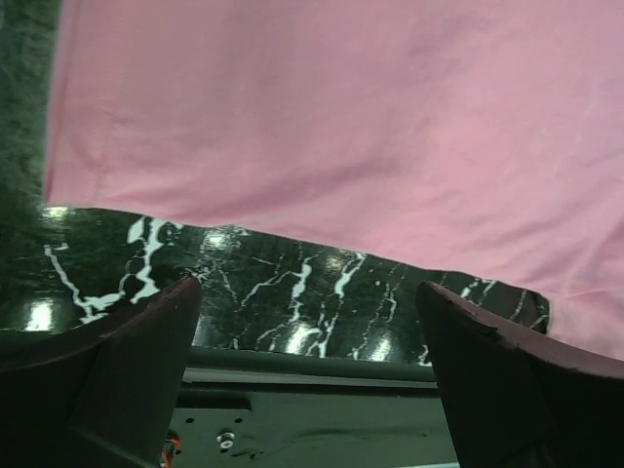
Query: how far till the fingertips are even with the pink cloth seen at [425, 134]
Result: Something like 12.6 centimeters.
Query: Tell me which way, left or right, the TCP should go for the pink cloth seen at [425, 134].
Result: The pink cloth seen at [425, 134]? right.
